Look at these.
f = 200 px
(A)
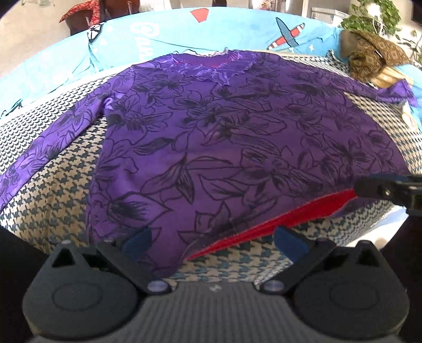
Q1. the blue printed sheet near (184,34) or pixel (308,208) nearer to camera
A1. pixel (308,208)

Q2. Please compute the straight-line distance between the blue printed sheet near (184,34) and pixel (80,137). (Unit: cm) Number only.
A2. 42.5

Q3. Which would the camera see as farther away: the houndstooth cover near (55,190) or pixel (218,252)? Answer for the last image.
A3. houndstooth cover near (55,190)

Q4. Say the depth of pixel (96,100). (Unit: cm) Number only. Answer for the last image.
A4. 28.5

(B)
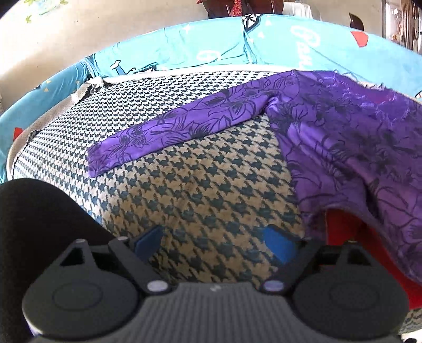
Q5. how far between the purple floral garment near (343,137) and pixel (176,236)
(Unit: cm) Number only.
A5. 26.0

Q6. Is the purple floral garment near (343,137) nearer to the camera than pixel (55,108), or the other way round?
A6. purple floral garment near (343,137)

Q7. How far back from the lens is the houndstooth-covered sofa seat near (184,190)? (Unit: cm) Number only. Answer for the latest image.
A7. 21.8

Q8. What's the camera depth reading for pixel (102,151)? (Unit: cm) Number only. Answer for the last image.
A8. 29.4

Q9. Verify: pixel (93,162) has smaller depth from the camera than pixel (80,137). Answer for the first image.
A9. yes

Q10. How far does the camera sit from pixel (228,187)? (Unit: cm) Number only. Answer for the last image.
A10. 21.2

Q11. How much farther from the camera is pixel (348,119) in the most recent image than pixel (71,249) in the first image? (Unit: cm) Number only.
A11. 20.1

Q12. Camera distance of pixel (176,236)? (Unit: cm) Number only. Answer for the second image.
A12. 18.6

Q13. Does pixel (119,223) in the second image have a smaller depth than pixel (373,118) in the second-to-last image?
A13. yes

